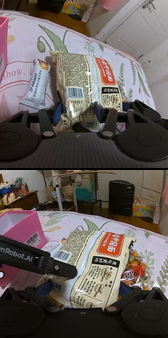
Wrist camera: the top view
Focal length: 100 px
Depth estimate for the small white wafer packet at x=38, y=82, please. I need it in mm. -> The camera is 160 mm from the small white wafer packet at x=38, y=82.
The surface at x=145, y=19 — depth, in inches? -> Approximately 37 in.
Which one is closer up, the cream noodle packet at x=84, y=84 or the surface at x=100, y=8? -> The cream noodle packet at x=84, y=84, it seems.
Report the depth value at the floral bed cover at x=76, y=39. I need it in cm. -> The camera is 32 cm from the floral bed cover at x=76, y=39.
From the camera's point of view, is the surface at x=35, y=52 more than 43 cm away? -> no
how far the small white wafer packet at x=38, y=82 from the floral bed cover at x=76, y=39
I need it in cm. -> Straight line: 22 cm.
